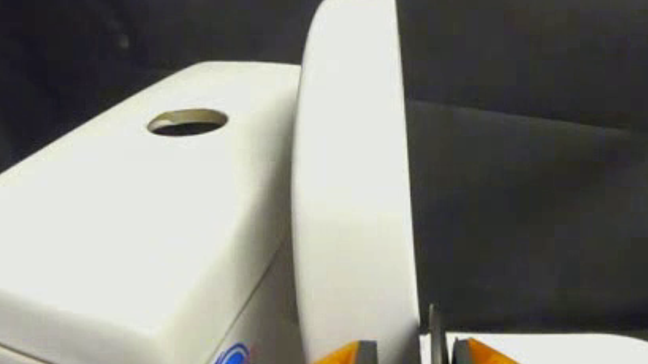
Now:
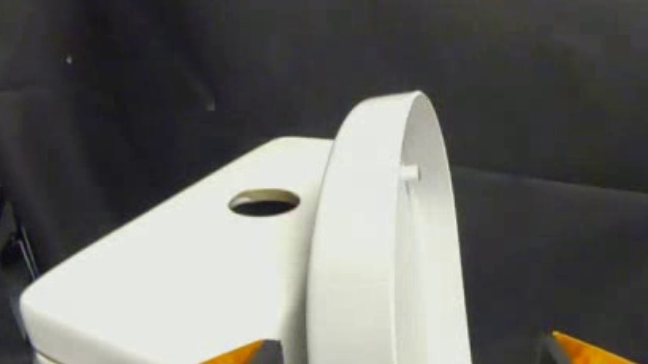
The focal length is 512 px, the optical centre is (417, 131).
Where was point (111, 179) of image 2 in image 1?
[21, 132]
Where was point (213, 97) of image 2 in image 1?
[128, 34]
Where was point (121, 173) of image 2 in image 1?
[35, 124]
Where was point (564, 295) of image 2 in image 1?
[500, 228]
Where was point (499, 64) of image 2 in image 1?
out of view
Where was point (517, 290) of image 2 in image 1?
[448, 227]
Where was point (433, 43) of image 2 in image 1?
out of view
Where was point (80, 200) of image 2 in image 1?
out of view
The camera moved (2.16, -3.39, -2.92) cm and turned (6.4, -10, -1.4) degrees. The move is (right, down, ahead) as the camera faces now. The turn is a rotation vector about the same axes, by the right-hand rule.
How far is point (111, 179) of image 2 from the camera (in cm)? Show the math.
Same point in image 1: (21, 132)
Lens distortion: too large to triangulate
Estimated depth ~ 84.6 cm
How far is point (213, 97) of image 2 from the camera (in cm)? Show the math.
Same point in image 1: (128, 34)
Lens distortion: too large to triangulate
Estimated depth ~ 78.8 cm
